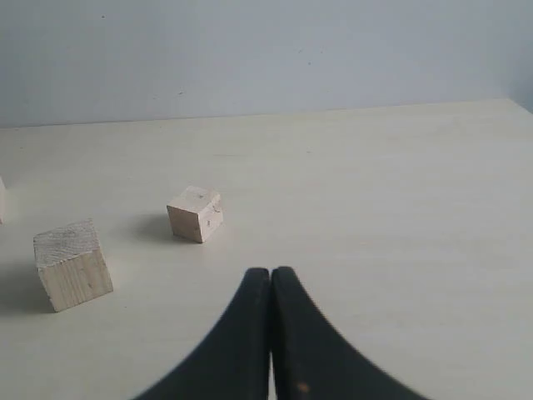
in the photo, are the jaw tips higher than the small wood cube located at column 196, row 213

No.

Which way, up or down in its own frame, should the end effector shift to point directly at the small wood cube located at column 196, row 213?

For pointing at the small wood cube located at column 196, row 213, the required vertical shift in gripper coordinates is down.

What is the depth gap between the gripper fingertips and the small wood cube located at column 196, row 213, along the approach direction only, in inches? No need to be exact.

10 inches ahead.

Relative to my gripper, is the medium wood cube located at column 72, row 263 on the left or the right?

Left, that's it.

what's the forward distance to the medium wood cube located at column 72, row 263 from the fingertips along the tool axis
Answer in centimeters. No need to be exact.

20 centimeters along the approach axis.

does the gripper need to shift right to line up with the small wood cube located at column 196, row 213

No.

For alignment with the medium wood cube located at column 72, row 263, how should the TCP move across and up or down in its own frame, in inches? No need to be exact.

The gripper should go 6 inches to the left and 4 inches down.

